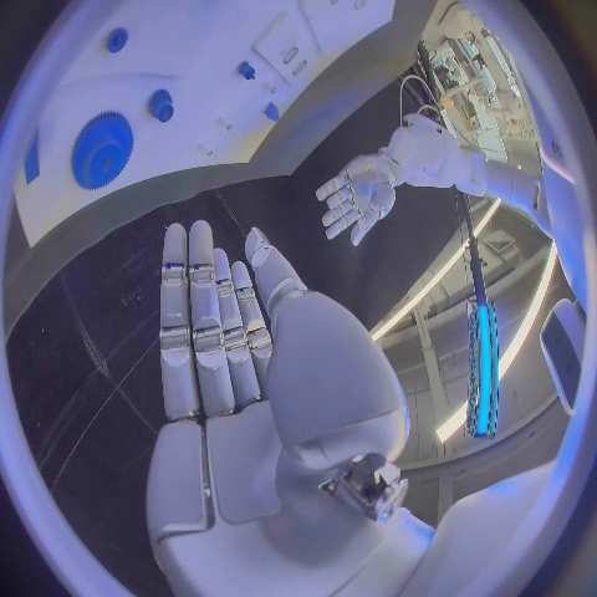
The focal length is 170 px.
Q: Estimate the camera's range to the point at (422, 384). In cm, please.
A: 216.9
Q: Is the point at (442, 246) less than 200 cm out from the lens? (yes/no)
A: Yes
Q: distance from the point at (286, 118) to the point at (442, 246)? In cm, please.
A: 142.9
